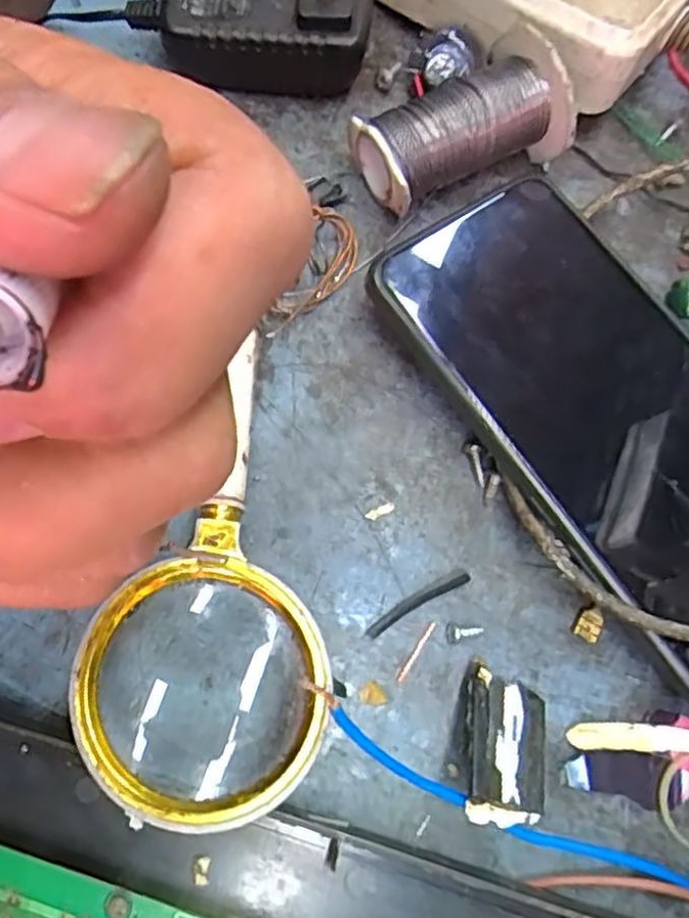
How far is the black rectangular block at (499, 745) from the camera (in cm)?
19.6
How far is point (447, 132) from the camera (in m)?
0.23
